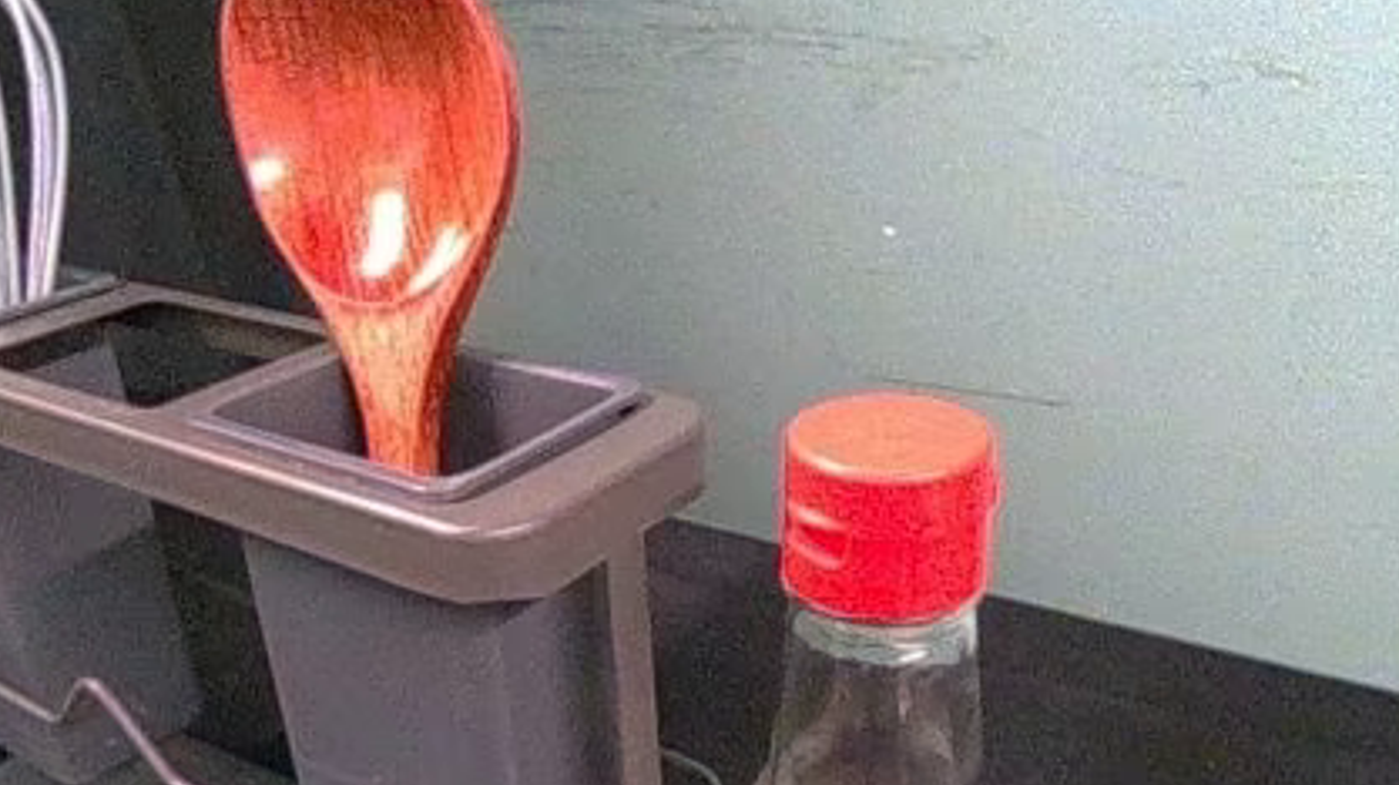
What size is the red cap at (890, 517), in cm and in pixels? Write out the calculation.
Actual size ≈ 3.3 cm
Edges: (890, 394), (890, 622)
Size in pixels = 622 − 394 = 228 px
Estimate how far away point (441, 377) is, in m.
0.242
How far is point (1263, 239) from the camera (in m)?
0.635
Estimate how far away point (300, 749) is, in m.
0.257
